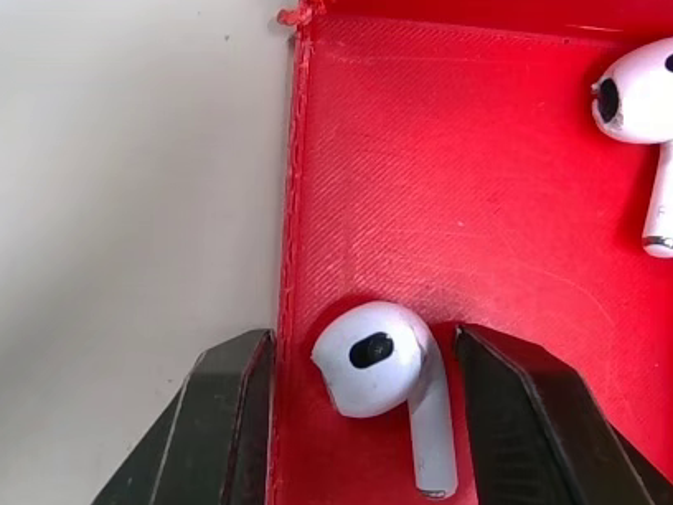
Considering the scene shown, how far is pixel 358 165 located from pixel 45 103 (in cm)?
4.9

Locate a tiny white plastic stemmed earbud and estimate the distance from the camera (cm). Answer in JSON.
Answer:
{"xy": [376, 383], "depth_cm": 9.1}

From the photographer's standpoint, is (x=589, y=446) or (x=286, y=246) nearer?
(x=589, y=446)

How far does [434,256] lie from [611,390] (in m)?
0.037

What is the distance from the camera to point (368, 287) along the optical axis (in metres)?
0.101

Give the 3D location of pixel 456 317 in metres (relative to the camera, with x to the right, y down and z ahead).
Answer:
(0.019, 0.010, 0.102)

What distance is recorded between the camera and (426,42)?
10.3 centimetres

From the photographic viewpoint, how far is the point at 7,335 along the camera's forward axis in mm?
97

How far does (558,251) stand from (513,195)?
0.038 feet

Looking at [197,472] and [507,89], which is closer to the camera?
[197,472]

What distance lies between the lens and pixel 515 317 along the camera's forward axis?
0.104m

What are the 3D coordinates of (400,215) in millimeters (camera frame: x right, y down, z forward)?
(10, -6, 102)

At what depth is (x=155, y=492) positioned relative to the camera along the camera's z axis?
0.061 metres

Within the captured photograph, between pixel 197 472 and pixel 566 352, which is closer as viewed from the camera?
pixel 197 472

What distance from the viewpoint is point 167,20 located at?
10.1cm

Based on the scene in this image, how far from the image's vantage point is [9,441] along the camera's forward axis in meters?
0.095

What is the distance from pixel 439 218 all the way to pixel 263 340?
1.35 inches

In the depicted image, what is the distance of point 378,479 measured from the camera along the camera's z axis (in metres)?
0.098
